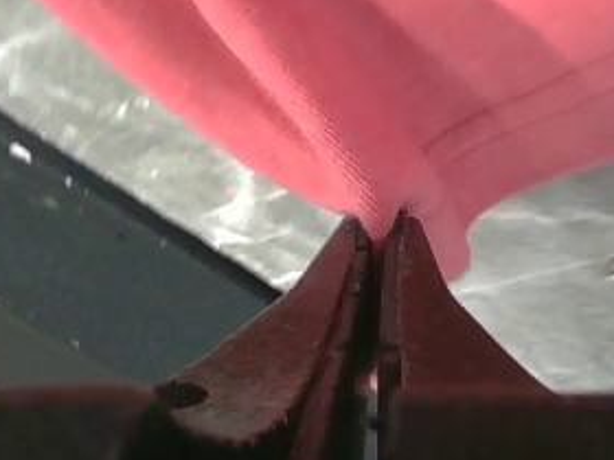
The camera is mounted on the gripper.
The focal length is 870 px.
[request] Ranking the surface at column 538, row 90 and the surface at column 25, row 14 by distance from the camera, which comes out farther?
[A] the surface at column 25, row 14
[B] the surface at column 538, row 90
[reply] [A]
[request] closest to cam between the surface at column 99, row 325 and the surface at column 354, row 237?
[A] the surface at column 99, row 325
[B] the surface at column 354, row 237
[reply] [B]
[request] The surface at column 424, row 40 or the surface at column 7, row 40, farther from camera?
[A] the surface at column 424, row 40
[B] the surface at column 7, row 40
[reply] [B]
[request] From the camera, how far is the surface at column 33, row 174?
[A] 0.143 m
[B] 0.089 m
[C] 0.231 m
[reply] [C]
